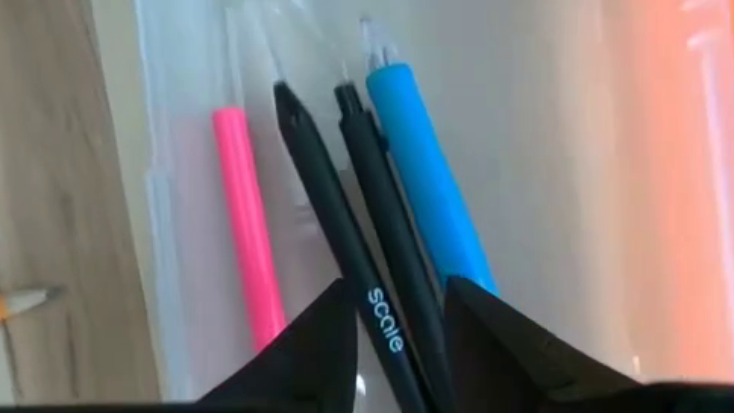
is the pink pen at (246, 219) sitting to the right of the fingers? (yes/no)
no
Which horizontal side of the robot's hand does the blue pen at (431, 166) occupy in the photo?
right
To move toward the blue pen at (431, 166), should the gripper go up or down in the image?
up
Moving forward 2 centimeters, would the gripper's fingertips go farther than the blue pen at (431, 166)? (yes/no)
no
